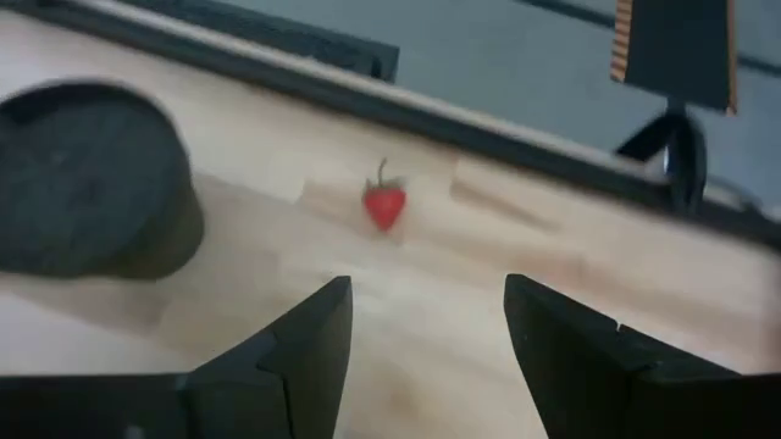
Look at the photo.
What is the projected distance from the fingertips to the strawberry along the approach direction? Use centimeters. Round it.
20 cm

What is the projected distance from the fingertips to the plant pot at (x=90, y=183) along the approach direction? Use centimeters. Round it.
12 cm

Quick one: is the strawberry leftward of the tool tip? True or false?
true

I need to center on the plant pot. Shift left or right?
left

